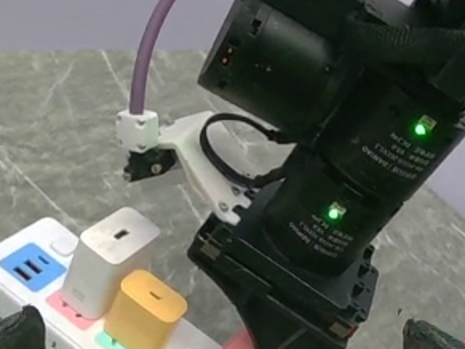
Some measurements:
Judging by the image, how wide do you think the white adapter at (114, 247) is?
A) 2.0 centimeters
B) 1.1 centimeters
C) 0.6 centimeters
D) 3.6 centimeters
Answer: D)
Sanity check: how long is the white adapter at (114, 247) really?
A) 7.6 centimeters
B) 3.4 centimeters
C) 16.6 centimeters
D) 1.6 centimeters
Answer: A)
